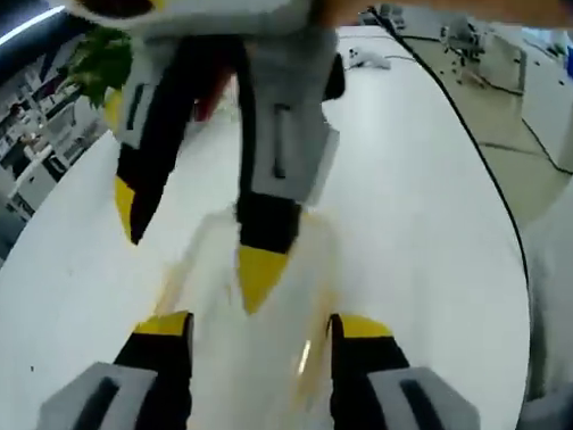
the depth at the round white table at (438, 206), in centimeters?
about 22.9 centimeters
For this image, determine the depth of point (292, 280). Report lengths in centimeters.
about 21.7 centimeters
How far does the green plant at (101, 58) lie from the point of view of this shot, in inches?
about 10.0 inches
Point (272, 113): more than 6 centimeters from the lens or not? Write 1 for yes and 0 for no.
1
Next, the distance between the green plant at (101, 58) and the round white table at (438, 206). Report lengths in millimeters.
about 551 millimeters
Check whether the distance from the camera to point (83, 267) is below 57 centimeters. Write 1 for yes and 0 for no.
1
